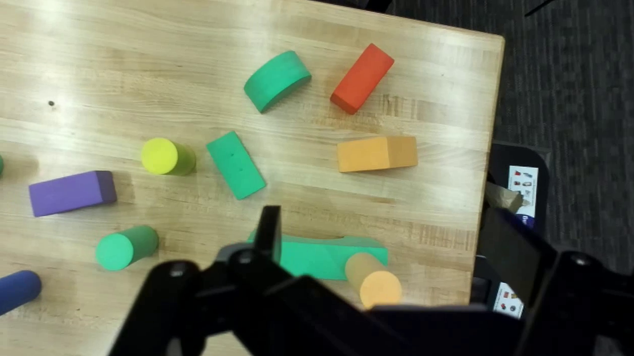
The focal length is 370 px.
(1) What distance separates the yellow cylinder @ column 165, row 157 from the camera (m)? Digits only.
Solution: 0.384
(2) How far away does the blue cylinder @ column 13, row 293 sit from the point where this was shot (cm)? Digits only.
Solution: 40.3
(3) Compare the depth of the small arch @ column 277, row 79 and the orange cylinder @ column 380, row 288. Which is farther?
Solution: small arch
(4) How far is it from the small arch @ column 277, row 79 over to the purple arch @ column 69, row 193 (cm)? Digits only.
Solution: 26.5
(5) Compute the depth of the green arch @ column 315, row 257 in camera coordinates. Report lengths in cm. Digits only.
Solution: 39.1
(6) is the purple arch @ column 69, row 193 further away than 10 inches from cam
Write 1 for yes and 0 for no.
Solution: 1
